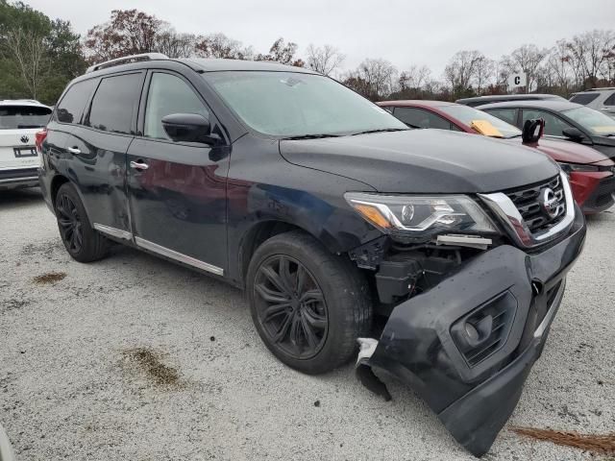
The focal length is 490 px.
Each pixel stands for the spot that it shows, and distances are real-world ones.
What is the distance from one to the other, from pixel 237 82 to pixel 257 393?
77.5 inches

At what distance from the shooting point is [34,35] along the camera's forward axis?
37.9 metres

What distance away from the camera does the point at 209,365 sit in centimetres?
281

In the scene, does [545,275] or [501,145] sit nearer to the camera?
[545,275]

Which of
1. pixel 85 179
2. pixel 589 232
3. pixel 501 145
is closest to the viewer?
pixel 501 145

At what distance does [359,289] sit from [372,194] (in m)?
0.47

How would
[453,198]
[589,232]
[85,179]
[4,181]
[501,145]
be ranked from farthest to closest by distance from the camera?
[4,181]
[589,232]
[85,179]
[501,145]
[453,198]

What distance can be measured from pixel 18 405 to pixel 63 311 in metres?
1.19

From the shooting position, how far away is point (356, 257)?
7.44 feet

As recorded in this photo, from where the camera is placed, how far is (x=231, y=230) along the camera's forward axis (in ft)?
9.35

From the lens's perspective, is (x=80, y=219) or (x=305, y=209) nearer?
(x=305, y=209)

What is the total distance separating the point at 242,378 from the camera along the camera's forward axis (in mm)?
2662

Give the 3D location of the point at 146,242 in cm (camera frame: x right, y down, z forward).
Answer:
(-118, 9, 359)

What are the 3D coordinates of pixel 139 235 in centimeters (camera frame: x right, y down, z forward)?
(-125, 4, 363)

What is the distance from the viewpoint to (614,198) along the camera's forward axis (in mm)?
5621

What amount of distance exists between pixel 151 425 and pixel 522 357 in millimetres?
1695

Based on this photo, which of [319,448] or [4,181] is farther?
[4,181]

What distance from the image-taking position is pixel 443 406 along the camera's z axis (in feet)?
6.48

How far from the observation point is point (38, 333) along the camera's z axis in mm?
3254

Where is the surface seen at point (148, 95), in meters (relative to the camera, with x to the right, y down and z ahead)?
(-1.17, -0.99, 3.57)

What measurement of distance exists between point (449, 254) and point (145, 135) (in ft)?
7.73

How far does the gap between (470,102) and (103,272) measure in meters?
10.4

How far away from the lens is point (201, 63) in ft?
11.0
